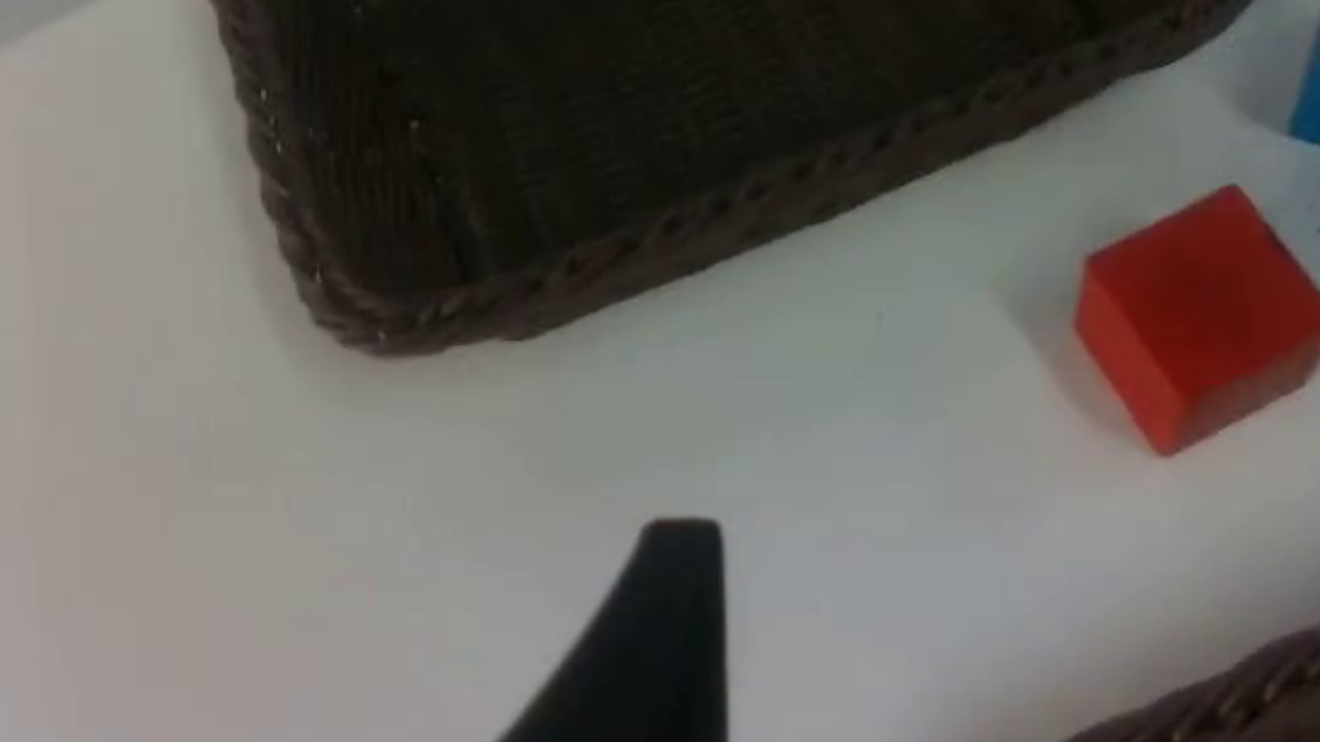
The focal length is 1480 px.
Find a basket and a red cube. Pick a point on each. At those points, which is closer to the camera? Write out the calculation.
Basket: at (586, 18), depth ≈ 51.0 cm
Red cube: at (1202, 320), depth ≈ 40.0 cm
Compare the depths: 40.0 < 51.0
Answer: red cube
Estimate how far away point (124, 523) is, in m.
0.455
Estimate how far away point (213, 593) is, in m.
0.442
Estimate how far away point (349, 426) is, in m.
0.463
